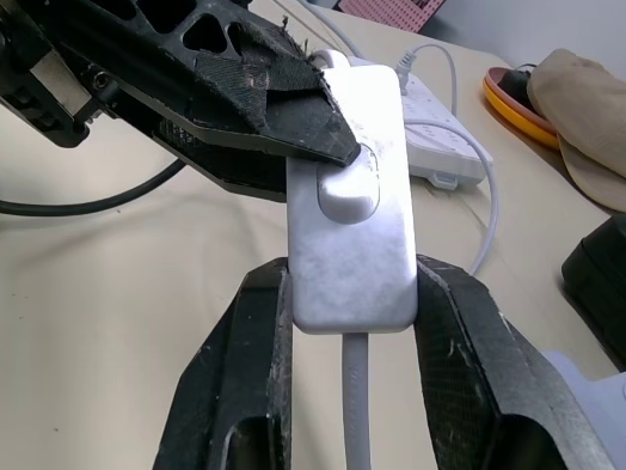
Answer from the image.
Please tell me the depth of the small white switch at pixel (354, 199) as seen from the camera. In mm, please. Roughly is fine. Answer in a sentence. The small white switch at pixel (354, 199) is at a depth of 91 mm.
What's the camera's distance to the point at (461, 151)? In mm, please. Roughly is fine. Answer in a sentence. The image puts the point at (461, 151) at a depth of 365 mm.
More than 300 mm between the camera and the point at (86, 372)? nope
Compute the norm of the vector from the point at (86, 372) to the point at (54, 270). In mm, please. Roughly is fine. Answer in a sentence. A string stretched from the point at (86, 372) to the point at (54, 270) would measure 52 mm.
Along the viewing direction, how far away is the point at (565, 254)? In mm, please. Roughly is fine. Answer in a sentence. The point at (565, 254) sits 391 mm from the camera.
Estimate the true distance between the point at (565, 254) and the small white switch at pixel (354, 199). In mm, please. Roughly is fine. Answer in a sentence. The point at (565, 254) and the small white switch at pixel (354, 199) are 361 mm apart.
